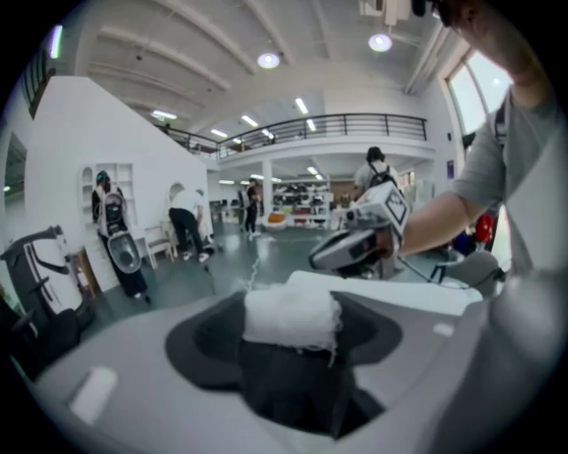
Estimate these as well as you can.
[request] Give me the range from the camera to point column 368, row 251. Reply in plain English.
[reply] Roughly 18.3 cm.
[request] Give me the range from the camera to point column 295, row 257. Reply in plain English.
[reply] Roughly 226.4 cm.
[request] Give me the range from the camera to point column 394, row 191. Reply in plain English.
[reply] Roughly 18.5 cm.
